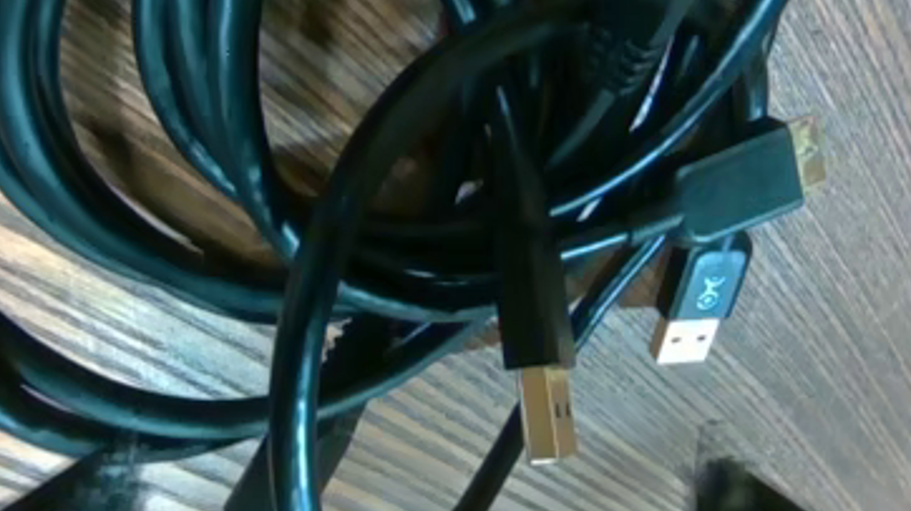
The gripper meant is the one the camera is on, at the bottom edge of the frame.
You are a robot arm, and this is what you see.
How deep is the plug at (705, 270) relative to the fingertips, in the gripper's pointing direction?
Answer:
3 inches
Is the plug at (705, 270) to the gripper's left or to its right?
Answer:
right
